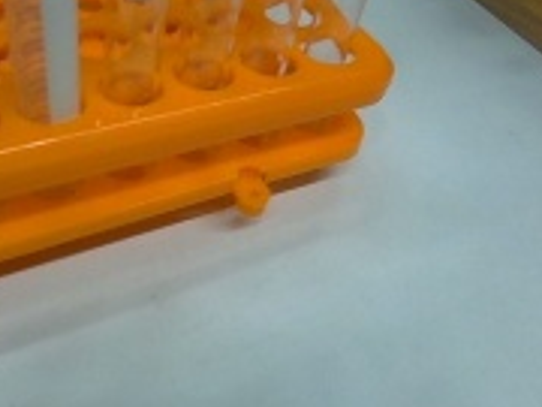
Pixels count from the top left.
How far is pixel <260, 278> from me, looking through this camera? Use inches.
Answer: 8.0 inches or so.
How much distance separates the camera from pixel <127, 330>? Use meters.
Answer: Roughly 0.182 meters.
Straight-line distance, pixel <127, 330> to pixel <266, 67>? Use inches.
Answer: ~3.4 inches
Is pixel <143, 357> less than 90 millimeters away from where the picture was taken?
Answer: no
